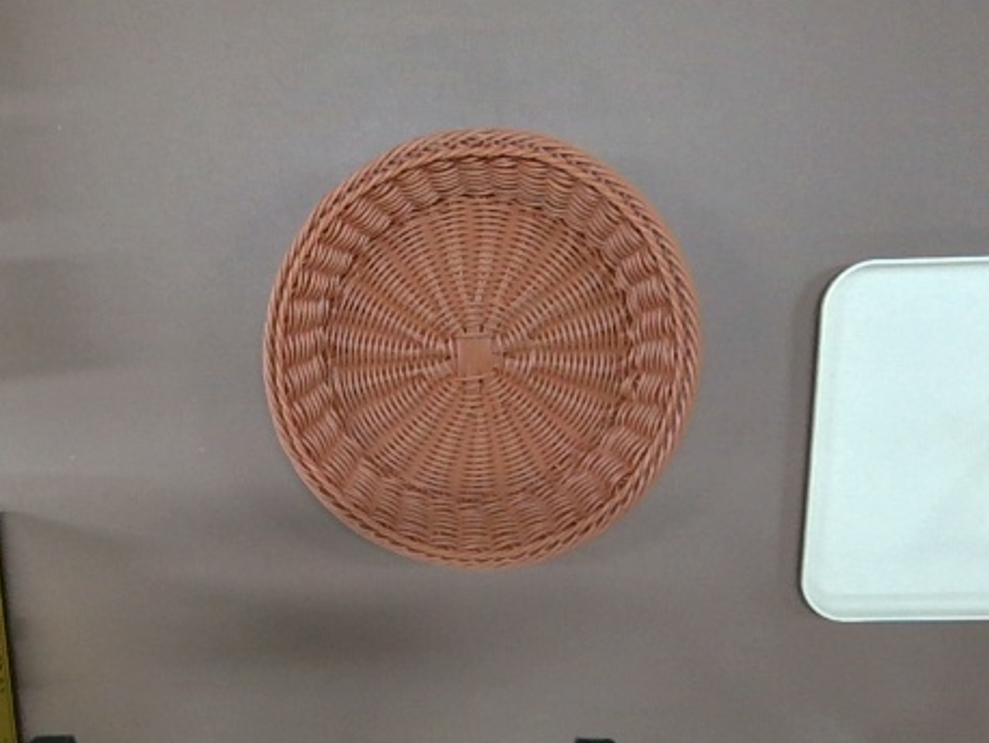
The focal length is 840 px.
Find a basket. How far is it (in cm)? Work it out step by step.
Location: (482, 335)
Edge pixels: (482, 130), (482, 566)
Size in the image = 566 − 130 = 436 px
Physical size ≈ 29.0 cm
Distance = focal length × physical size ÷ size in the image = 840 × 29.0 ÷ 436 = 55.9 cm
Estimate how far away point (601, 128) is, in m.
0.58
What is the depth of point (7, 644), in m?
0.69
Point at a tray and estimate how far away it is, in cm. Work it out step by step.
Location: (946, 353)
Edge pixels: (940, 260), (940, 618)
Size in the image = 618 − 260 = 358 px
Physical size ≈ 26.7 cm
Distance = focal length × physical size ÷ size in the image = 840 × 26.7 ÷ 358 = 62.6 cm
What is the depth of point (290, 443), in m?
0.59
